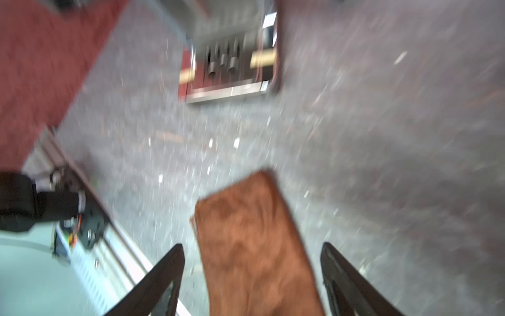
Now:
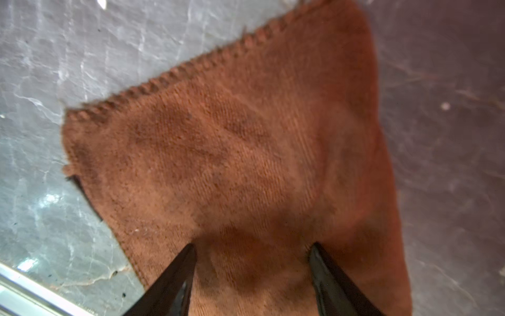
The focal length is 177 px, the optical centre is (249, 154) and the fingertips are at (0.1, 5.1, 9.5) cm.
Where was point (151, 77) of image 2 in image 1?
[218, 190]
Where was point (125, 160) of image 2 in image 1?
[209, 213]
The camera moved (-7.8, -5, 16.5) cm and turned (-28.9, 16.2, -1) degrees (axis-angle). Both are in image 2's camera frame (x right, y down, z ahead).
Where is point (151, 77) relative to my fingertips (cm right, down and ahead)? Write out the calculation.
Same point in image 1: (218, 190)
Lens distortion: small, but non-square pixels can throw off triangulation
Depth by eye ≈ 8.2 cm
Right of the camera ≈ -4.5 cm
Down from the camera ≈ -3.3 cm
From the fingertips = (right, down, depth) − fingertips = (-4.5, -3.3, 8.2) − (0.1, 5.1, 9.5) = (-4.6, -8.4, -1.3) cm
Would the fingertips close on that exact spot? no
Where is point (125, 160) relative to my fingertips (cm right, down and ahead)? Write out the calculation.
Same point in image 1: (209, 213)
Lens distortion: small, but non-square pixels can throw off triangulation
Depth by eye ≈ 8.8 cm
Right of the camera = (x − centre x) × depth ÷ focal length = (125 − 249) × 8.8 ÷ 177 = -6.2 cm
Down from the camera = (y − centre y) × depth ÷ focal length = (160 − 154) × 8.8 ÷ 177 = 0.3 cm
From the fingertips = (right, down, depth) − fingertips = (-6.2, 0.3, 8.8) − (0.1, 5.1, 9.5) = (-6.3, -4.8, -0.7) cm
Would the fingertips close on that exact spot? no
